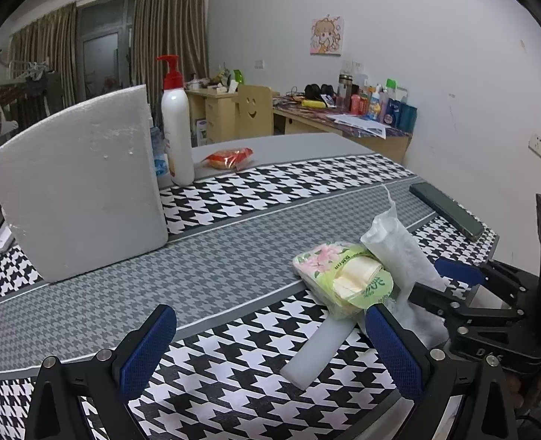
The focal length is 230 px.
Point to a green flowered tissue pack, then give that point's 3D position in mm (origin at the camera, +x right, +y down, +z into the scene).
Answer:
(343, 277), at (51, 40, 150)

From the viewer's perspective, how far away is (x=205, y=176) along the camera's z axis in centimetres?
35.5

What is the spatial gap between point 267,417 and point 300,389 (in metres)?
0.03

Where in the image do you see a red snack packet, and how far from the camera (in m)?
(229,158), 0.366 m

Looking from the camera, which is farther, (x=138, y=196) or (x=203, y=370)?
(x=138, y=196)

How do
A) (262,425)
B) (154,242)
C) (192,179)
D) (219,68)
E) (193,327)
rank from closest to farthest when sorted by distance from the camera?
(262,425), (193,327), (154,242), (192,179), (219,68)

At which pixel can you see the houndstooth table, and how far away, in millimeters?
[231, 270], 203 millimeters

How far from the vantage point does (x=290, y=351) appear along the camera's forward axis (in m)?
0.14

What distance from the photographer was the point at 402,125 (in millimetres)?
947

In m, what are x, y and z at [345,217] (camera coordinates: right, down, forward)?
(0.095, -0.004, 0.282)

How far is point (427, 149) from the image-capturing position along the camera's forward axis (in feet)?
3.01

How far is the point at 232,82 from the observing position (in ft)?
5.36

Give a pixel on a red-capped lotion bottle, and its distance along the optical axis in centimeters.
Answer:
(177, 136), 27.9 centimeters

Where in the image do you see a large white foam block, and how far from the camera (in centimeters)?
(78, 188), 13.9 centimeters

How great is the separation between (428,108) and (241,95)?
3.256ft

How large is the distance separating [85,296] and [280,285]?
191 mm

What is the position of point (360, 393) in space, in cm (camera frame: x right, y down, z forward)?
(6.2, 11.7, 11.5)

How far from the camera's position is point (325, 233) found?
25.4 cm

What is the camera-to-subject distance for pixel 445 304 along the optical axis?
0.12m

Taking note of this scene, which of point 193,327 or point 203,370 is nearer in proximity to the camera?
point 203,370

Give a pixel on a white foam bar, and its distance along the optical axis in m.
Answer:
[317, 356], 0.132 m

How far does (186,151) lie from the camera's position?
29.9cm

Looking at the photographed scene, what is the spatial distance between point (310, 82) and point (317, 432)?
179.7 centimetres
